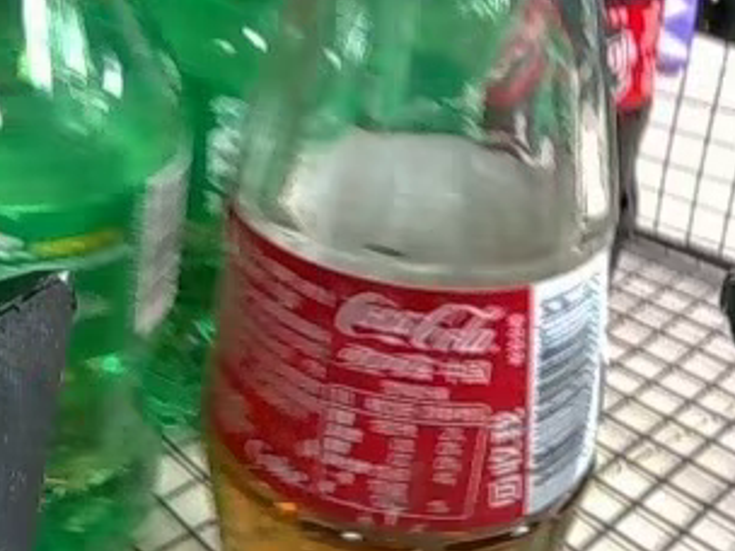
Prompt: From the camera's point of view, which is nearer: the point at (586, 283) or the point at (129, 540)?
A: the point at (129, 540)
B: the point at (586, 283)
Response: B

Prompt: From the camera's point of view, which is nearer: the point at (151, 462) or the point at (646, 472)?
A: the point at (646, 472)
B: the point at (151, 462)
Response: B

Prompt: From the camera's point of view, which is nearer: the point at (27, 114) or the point at (629, 281)?
A: the point at (629, 281)
B: the point at (27, 114)
Response: B

Prompt: Where along the depth axis is the point at (148, 223), counting from the camera?
A: 0.223 m
B: 0.158 m
Response: B

Prompt: Quick check: how far is the point at (129, 540) from the point at (586, 283)?
A: 0.040 m
B: 0.071 m
C: 0.022 m
D: 0.128 m
Response: D

Prompt: Please give distance of the point at (646, 472) from the point at (27, 114).
A: 0.332 m
B: 0.189 m
Response: B

